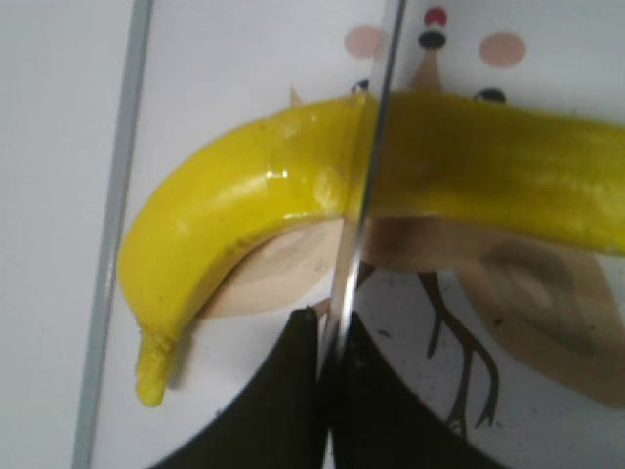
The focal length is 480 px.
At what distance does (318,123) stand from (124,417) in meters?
0.120

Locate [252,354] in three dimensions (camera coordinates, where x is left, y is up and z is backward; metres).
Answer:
(0.020, -0.043, -0.153)

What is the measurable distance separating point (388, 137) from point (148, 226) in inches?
2.70

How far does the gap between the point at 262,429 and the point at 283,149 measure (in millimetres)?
70

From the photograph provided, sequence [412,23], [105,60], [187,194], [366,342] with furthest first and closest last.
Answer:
[105,60] → [412,23] → [187,194] → [366,342]

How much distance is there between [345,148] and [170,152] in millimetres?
76

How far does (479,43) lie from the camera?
0.144 metres

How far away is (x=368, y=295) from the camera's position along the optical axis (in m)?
0.145

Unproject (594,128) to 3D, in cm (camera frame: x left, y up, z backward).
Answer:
(-6.1, 2.0, -10.6)

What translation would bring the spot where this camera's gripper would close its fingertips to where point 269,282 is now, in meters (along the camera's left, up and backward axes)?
(0.017, 0.013, -0.033)

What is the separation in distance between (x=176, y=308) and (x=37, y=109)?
101 millimetres

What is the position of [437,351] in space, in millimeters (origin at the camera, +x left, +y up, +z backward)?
(-36, -38, -141)

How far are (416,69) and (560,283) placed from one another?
7.5 centimetres

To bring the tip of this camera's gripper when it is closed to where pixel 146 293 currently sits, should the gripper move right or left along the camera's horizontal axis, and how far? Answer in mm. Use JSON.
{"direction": "left", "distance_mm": 50}

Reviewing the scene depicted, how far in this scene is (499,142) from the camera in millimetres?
108

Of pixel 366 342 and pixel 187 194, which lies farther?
pixel 187 194

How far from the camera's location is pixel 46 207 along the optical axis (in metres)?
0.178

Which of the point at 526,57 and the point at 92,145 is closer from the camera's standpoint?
the point at 526,57

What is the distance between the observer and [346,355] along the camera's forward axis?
94 millimetres

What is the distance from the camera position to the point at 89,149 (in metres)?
0.174

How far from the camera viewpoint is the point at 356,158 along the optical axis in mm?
113

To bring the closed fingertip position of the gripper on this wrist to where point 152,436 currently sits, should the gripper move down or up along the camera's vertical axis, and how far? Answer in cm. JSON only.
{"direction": "down", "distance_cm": 3.9}

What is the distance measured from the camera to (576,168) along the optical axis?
0.348 ft

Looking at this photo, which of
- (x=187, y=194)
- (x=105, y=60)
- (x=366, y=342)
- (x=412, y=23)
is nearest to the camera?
(x=366, y=342)

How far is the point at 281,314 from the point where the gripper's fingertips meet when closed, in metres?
0.034

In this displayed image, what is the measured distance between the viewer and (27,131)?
18.1cm

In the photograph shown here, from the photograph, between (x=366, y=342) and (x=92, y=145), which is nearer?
(x=366, y=342)
